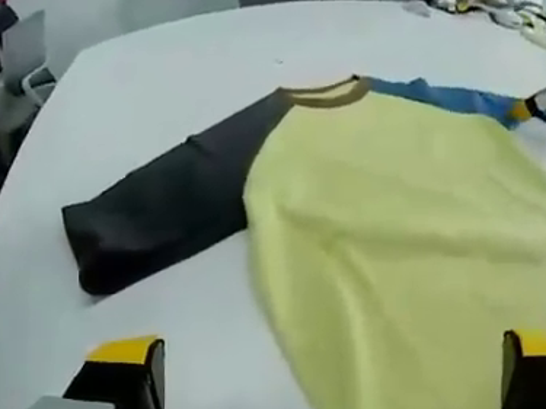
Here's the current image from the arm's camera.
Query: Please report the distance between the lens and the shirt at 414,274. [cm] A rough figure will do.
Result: 20
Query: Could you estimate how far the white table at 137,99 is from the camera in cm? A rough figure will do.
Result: 44
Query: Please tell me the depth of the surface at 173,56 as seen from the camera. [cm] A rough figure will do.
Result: 57
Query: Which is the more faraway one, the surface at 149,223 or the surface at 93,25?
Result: surface at 93,25
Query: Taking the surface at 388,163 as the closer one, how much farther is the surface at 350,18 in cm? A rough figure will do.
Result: 45
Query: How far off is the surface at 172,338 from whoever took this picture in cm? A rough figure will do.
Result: 19
